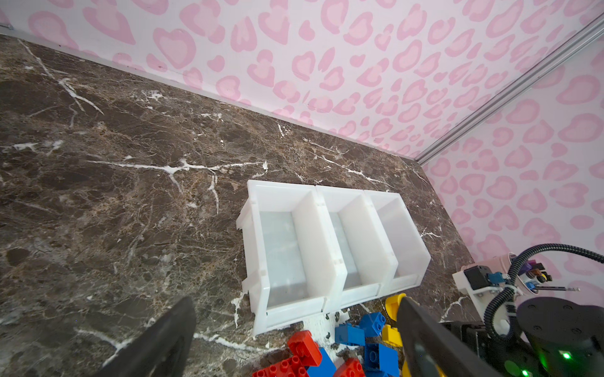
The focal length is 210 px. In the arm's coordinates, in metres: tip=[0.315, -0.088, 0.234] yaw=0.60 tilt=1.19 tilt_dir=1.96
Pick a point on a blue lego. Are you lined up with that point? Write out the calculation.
Blue lego: at (349, 334)
Where the gripper would land if lowered vertically: (204, 344)
Gap right in the picture ≈ 0.195 m
Gap up in the picture ≈ 0.017 m
Picture right, in the arm's axes = (cos(yaw), sin(yaw)) = (cos(0.60), sin(0.60)) = (0.825, 0.565)
Picture up, in the arm's axes = (-sin(yaw), cos(yaw)) = (-0.565, 0.825)
Move = gap right × picture right + gap up × picture up = 0.195 × (0.825, 0.565) + 0.017 × (-0.565, 0.825) = (0.151, 0.124) m
Goal = tip + move = (0.315, -0.088) + (0.151, 0.124) = (0.466, 0.036) m
Length of the move = √(0.151² + 0.124²) = 0.195 m
Lined up (within 0.02 m)? 0.195 ≥ 0.02, so no
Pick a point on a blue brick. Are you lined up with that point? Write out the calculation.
Blue brick: at (380, 356)
Where the gripper would land if lowered vertically: (204, 344)
Gap right in the picture ≈ 0.248 m
Gap up in the picture ≈ -0.008 m
Picture right, in the arm's axes = (cos(yaw), sin(yaw)) = (cos(0.60), sin(0.60)) = (0.825, 0.565)
Picture up, in the arm's axes = (-sin(yaw), cos(yaw)) = (-0.565, 0.825)
Move = gap right × picture right + gap up × picture up = 0.248 × (0.825, 0.565) + (-0.008) × (-0.565, 0.825) = (0.209, 0.134) m
Goal = tip + move = (0.315, -0.088) + (0.209, 0.134) = (0.524, 0.046) m
Length of the move = √(0.209² + 0.134²) = 0.248 m
Lined up (within 0.02 m)? 0.248 ≥ 0.02, so no
